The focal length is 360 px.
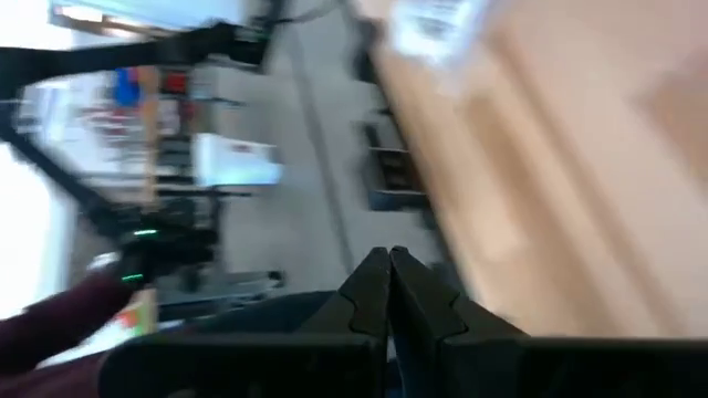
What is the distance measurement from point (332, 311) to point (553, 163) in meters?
0.190

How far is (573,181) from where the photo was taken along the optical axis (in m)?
0.197

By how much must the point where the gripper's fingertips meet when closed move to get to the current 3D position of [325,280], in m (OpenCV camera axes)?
(-0.191, 0.484, 2.156)

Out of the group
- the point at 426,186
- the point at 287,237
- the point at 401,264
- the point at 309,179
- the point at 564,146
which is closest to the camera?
the point at 401,264

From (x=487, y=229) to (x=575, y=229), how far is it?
5.9cm

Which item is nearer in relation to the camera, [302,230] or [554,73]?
[554,73]

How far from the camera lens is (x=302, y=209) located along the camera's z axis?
2.600 m

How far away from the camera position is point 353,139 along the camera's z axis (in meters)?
1.993

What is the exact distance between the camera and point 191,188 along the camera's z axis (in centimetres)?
341.8

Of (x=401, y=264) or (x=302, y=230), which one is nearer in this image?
(x=401, y=264)

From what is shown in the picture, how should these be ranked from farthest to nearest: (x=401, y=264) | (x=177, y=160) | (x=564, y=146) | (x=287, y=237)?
1. (x=177, y=160)
2. (x=287, y=237)
3. (x=564, y=146)
4. (x=401, y=264)

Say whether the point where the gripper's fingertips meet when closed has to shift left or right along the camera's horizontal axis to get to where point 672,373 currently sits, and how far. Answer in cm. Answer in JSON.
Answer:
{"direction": "right", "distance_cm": 2.1}

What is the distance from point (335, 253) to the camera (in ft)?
7.070

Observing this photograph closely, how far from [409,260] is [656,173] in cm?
14.9

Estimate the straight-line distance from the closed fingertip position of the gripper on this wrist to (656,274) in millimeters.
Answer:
142

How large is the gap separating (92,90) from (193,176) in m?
1.427

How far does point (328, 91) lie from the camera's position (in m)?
2.280

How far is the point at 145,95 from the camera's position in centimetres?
329.3

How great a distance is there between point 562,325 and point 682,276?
64 mm

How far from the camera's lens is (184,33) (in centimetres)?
59.4

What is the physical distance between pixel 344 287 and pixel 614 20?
204 millimetres

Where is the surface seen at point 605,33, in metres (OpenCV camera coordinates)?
(0.131, -0.087, 0.185)

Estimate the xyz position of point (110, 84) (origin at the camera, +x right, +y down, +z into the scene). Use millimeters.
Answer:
(-2348, -1116, 3414)

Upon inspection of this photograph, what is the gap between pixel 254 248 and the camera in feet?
10.351

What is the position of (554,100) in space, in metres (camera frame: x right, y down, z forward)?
(0.117, -0.059, 0.207)

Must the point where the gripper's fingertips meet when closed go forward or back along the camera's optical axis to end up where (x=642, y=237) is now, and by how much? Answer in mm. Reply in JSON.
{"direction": "forward", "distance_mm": 61}

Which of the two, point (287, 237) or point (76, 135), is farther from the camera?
point (76, 135)
